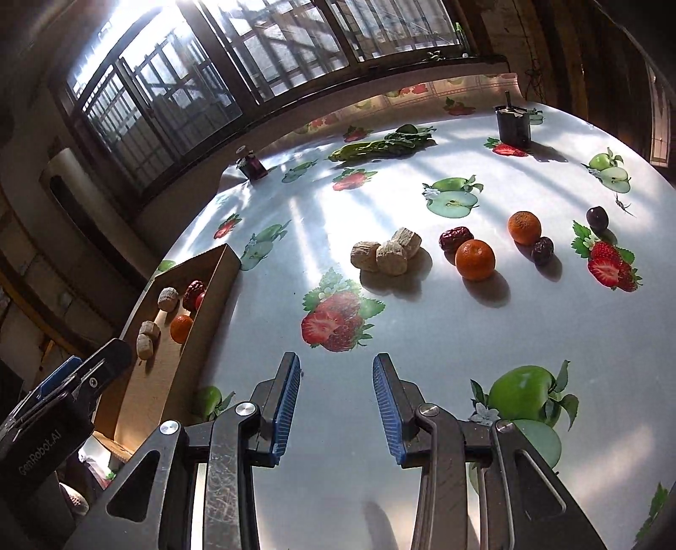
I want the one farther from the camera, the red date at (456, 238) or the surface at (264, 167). the surface at (264, 167)
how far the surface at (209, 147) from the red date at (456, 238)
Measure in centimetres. 168.5 cm
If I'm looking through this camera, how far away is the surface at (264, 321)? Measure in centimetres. 25.8 cm
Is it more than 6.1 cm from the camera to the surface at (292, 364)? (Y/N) Y
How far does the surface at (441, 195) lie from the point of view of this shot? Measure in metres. 0.275 m
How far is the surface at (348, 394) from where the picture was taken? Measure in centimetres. 17.4 cm
